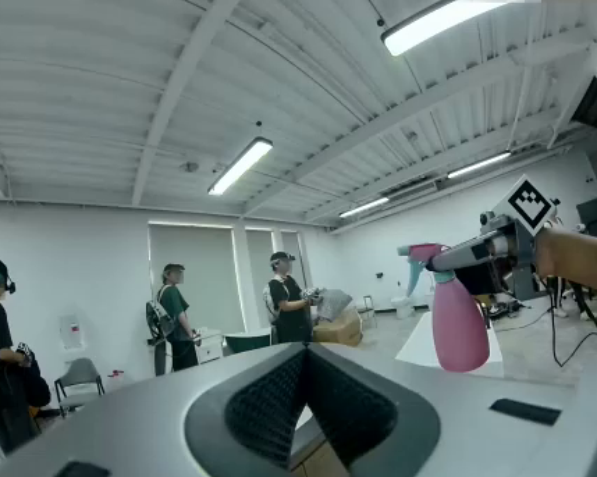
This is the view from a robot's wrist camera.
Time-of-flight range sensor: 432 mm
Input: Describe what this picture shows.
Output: A wide-angle view of a white room with ceiling lights, where several people stand in the background and a gripper device on the right is at a spray bottle.
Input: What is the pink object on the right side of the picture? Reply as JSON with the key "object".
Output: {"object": "spray bottle"}
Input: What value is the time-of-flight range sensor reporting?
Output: The time-of-flight range sensor is reporting 432 mm.
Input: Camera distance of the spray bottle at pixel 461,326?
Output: 0.22 m
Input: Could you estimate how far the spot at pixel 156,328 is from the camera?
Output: 2.05 m
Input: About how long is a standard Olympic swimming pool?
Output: A standard Olympic swimming pool is 50 metres long.
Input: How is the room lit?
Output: Brightly, by long ceiling lights
